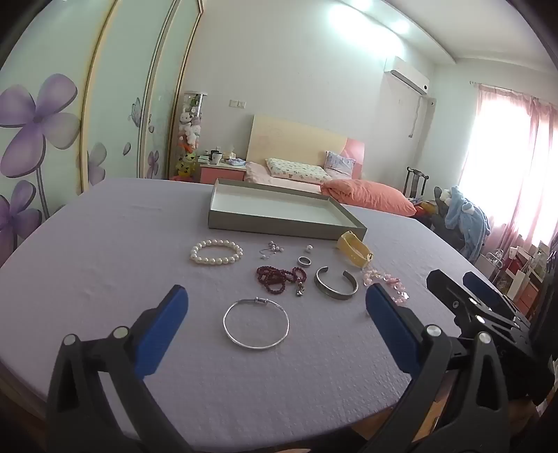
How far does the silver cuff at (335, 288) lie from the point of view of this shot? Tell me briefly. It's about 29.7 centimeters away.
Let me know whether the empty grey tray at (272, 223) is farther from the camera than 82 centimeters. Answer yes or no. no
Of the two, the surface at (209, 274) and the surface at (347, 141), which one is farther back? Tell me briefly. The surface at (347, 141), it's more distant.
Give me the range from the camera to the surface at (268, 144). Tell me briefly. Roughly 229.8 centimeters from the viewpoint.
Which object lies further away from the lens, the surface at (315, 406) or the surface at (115, 335)? Tell me briefly. The surface at (315, 406) sits farther back.
The surface at (315, 406) is how far from the surface at (268, 144)? Tell me briefly. It comes to 242.5 centimeters.
Distance of the surface at (359, 92) from the lens? Tell me briefly. It's 225.2 centimeters away.
What is the distance between the camera and the surface at (450, 130)? Tell me briefly. Around 214.9 centimeters.
